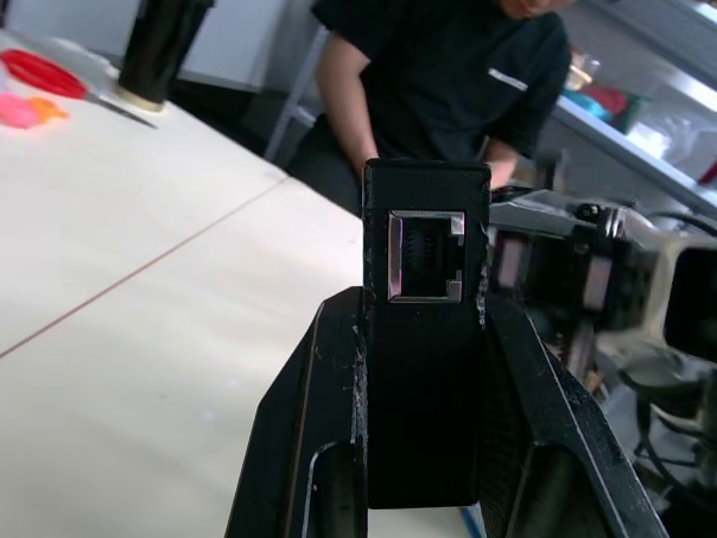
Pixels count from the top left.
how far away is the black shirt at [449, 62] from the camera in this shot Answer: Around 901 millimetres
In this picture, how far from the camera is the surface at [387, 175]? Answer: Around 85 millimetres
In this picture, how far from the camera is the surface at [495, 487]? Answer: Around 71 millimetres
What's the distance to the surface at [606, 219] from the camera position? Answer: Around 171 millimetres
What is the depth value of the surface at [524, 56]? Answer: Around 920 millimetres
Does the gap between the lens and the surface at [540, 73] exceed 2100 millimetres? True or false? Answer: False
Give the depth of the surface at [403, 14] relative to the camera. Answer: Around 872 millimetres
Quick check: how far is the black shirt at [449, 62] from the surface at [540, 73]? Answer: Around 205 millimetres
